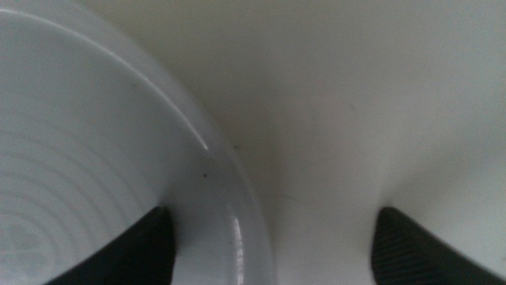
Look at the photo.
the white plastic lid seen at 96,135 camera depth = 11.4 centimeters
